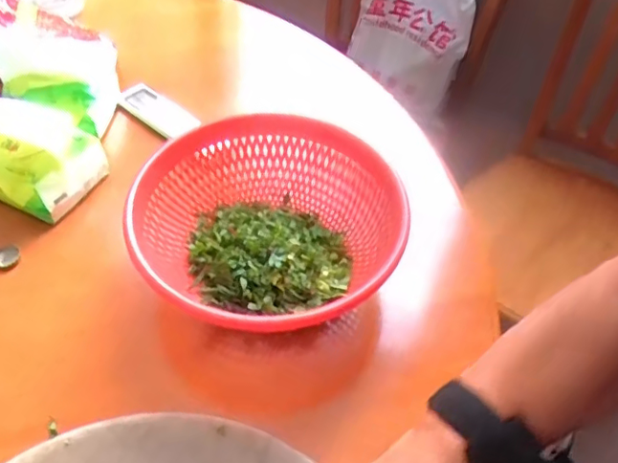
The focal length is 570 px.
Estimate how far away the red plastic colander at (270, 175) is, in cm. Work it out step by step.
Endpoints: (123, 222), (410, 222)
True size ≈ 28.8 cm
Size in pixels = 410 − 123 = 287 px
Distance from the camera = focal length × true size ÷ size in pixels = 570 × 28.8 ÷ 287 = 57.2 cm
